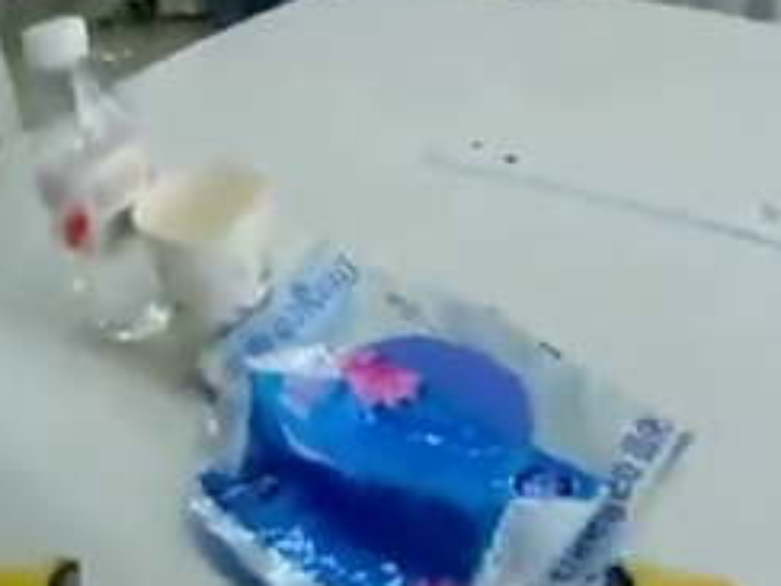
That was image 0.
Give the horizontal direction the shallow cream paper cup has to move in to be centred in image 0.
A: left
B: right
B
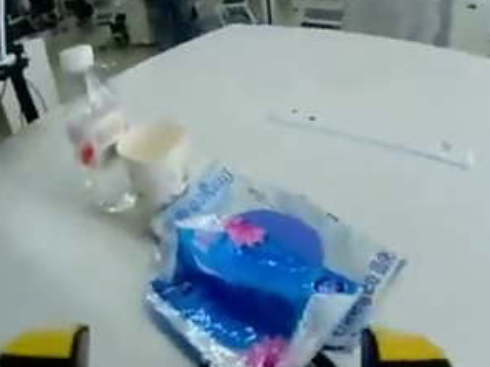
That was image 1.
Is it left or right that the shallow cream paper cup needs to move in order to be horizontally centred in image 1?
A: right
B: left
A
